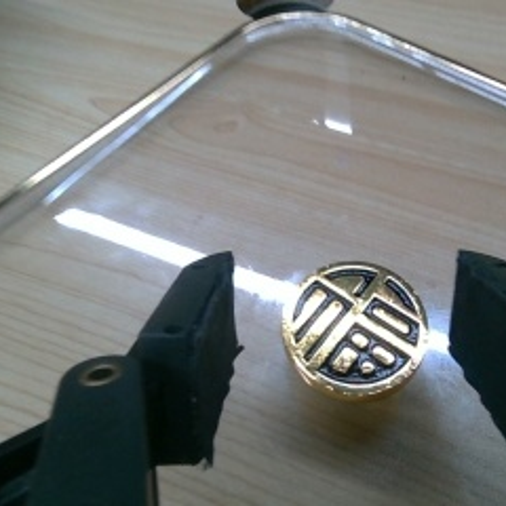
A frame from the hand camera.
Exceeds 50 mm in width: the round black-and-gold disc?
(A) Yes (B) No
(B) No
